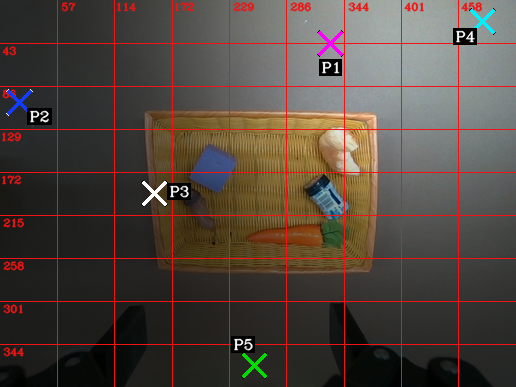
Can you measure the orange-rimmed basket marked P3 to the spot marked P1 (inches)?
16.3
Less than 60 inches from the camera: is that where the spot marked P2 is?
Yep
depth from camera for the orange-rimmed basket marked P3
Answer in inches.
21.2
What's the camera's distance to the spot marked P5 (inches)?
26.3
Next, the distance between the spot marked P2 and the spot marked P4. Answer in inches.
34.0
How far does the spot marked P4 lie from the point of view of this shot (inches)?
21.9
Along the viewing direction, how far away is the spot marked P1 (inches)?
22.2
